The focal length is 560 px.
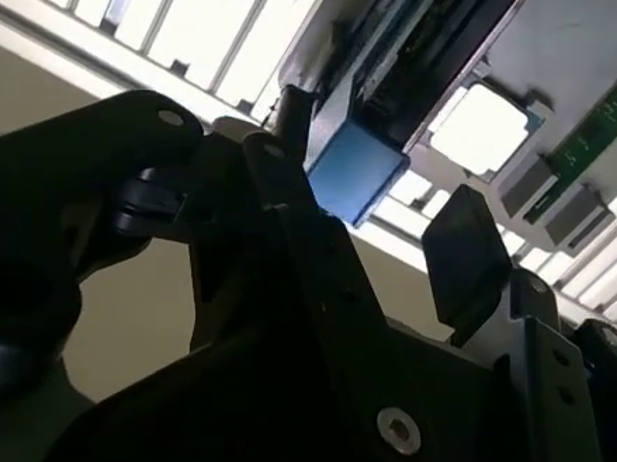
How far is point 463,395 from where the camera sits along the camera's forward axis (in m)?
0.086

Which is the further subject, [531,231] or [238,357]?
[531,231]

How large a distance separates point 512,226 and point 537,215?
1.39 inches

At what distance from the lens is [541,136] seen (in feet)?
0.952

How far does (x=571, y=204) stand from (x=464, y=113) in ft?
0.295

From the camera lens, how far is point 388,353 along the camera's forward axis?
77 mm

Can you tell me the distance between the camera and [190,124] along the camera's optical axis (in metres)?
0.107

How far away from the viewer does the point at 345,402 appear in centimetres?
6.7

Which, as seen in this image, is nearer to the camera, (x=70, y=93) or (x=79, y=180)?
(x=79, y=180)

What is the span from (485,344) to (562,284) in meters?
0.290

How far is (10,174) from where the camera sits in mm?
80

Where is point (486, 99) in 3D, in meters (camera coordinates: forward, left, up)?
(0.274, -0.091, 0.067)

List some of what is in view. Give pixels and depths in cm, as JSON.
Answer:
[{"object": "chip", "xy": [482, 127], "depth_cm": 28.3}, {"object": "disk", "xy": [437, 9], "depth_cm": 12.9}]

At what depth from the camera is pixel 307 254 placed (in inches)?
3.44

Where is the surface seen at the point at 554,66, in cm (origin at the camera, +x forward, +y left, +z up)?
(27.0, -12.6, 8.4)

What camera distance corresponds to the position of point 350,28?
0.878 ft

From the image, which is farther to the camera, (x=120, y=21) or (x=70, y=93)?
(x=70, y=93)

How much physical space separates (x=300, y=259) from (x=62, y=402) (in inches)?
1.41
